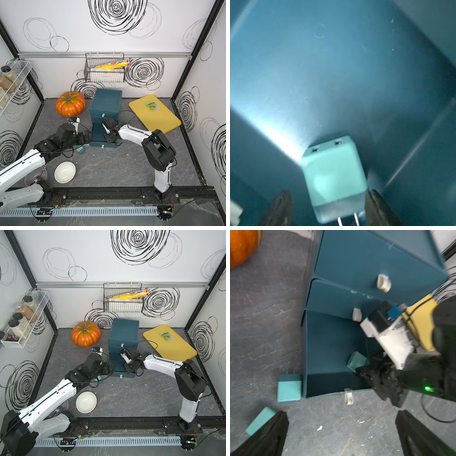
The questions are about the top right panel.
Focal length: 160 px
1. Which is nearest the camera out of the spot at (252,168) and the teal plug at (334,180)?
teal plug at (334,180)
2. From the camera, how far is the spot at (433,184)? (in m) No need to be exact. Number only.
0.11
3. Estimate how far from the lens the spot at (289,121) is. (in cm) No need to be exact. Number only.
13
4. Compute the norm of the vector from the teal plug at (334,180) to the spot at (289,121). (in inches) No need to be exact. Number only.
2
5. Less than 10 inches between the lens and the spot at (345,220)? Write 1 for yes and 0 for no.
1
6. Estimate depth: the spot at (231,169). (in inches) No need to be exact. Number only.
5
